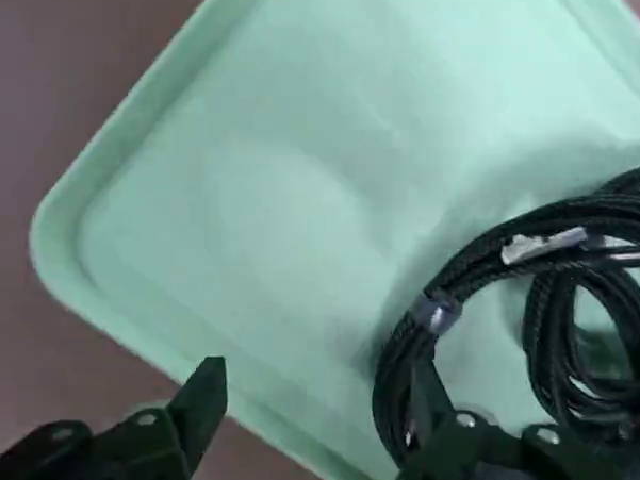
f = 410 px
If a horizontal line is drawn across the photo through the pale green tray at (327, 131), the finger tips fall below it.
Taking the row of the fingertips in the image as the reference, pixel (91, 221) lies above it.
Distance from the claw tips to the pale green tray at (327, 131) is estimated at 4 in.
